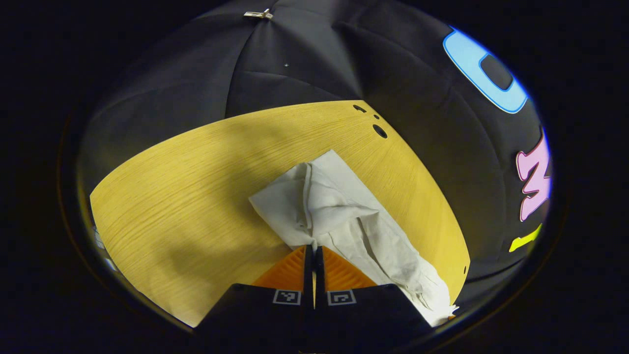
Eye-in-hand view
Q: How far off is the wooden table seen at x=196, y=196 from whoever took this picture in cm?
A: 11.9 centimeters
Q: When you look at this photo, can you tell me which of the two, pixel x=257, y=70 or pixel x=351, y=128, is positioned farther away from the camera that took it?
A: pixel x=257, y=70
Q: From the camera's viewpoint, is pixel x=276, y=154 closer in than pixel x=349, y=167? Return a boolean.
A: true
